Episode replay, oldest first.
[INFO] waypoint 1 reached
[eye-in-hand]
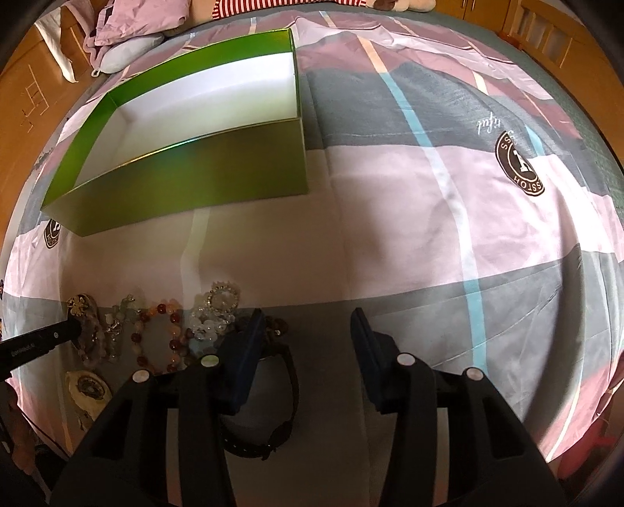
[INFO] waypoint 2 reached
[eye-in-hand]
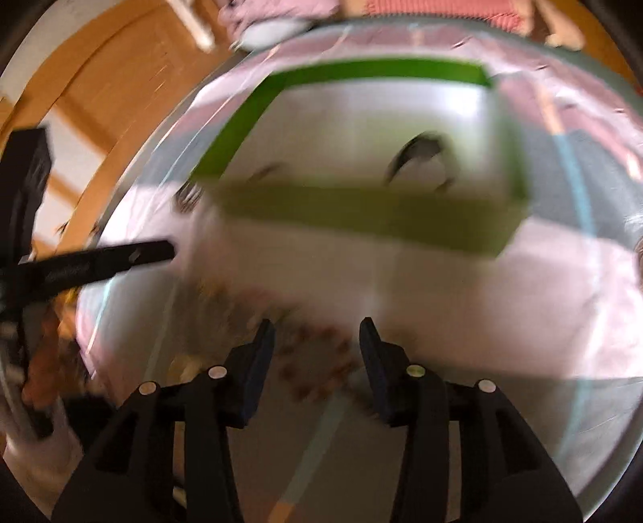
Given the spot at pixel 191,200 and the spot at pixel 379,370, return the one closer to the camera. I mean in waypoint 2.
spot at pixel 379,370

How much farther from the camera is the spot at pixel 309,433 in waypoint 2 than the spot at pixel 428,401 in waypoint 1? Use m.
0.10

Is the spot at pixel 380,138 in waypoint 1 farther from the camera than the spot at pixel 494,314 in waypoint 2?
Yes

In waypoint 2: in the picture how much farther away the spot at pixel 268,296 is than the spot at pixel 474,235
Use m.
0.07

